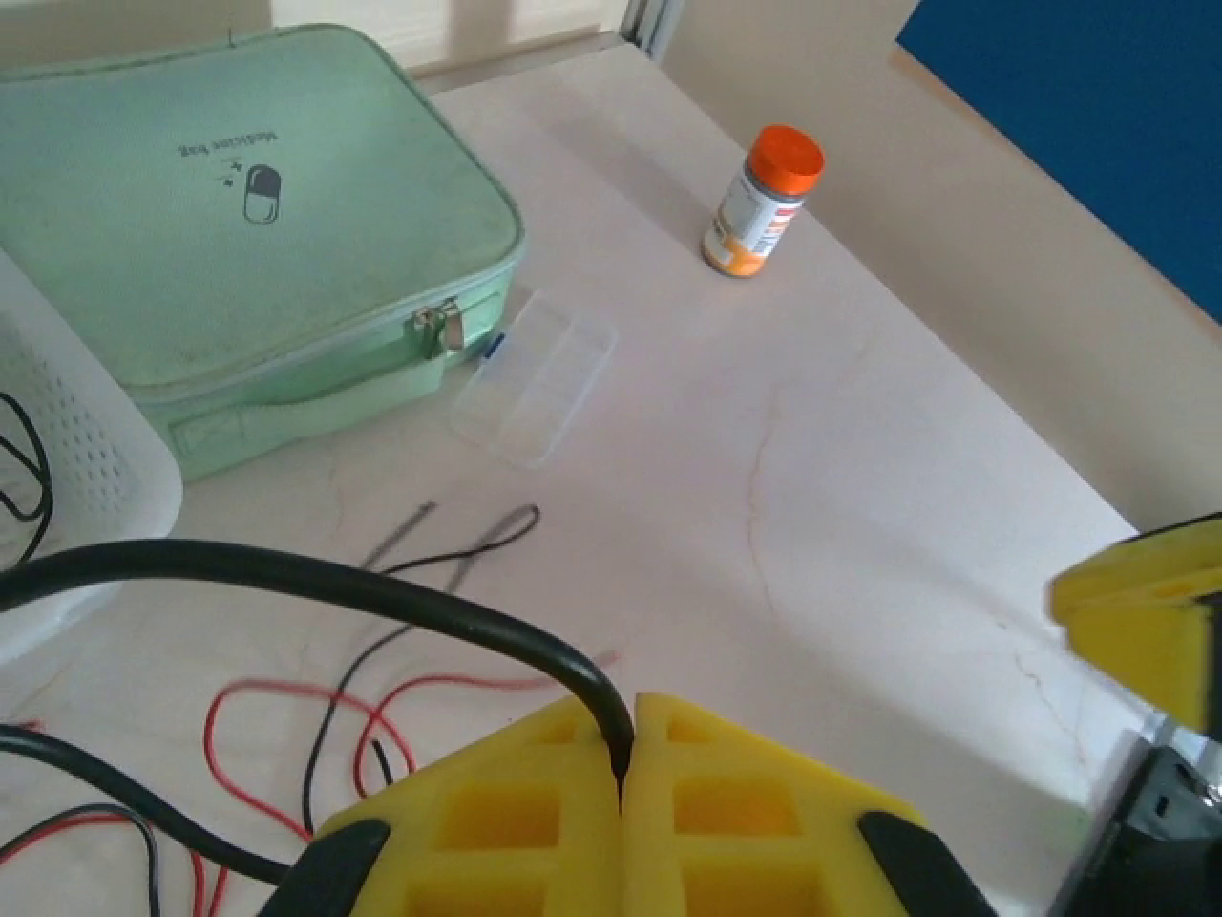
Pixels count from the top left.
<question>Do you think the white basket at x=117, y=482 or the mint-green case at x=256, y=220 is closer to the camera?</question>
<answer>The white basket is nearer the lens.</answer>
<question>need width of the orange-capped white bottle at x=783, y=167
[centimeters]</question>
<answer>Somewhere near 5.0 cm.</answer>
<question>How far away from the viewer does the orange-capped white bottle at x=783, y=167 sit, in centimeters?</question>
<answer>Depth: 51.7 cm.</answer>
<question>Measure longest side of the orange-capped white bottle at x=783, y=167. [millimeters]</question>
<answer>It measures roughly 116 mm.</answer>
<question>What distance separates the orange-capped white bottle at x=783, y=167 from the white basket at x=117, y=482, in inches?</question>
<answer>17.3 in or so.</answer>
